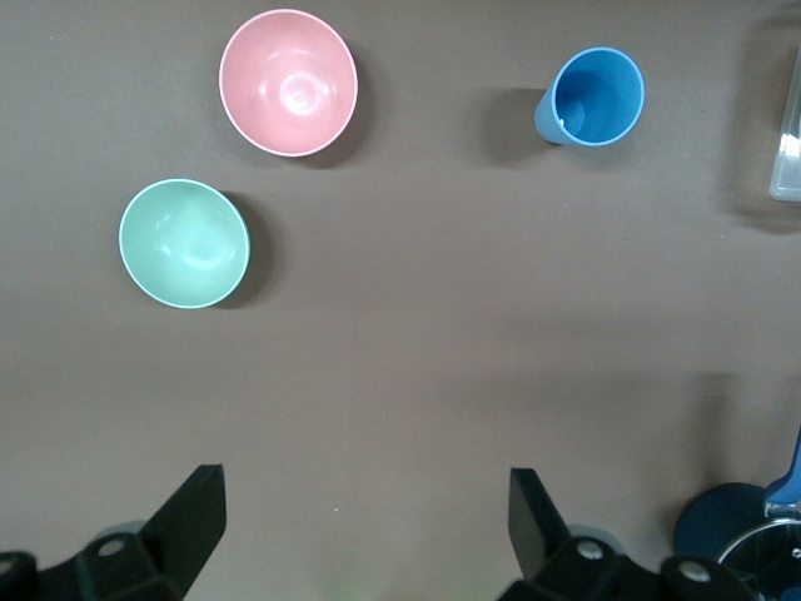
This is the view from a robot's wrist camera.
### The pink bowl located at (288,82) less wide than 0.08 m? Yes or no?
No.

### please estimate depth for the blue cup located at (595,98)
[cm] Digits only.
49.9

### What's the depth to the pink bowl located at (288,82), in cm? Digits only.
51.1

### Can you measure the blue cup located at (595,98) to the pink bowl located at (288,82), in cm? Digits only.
32.2

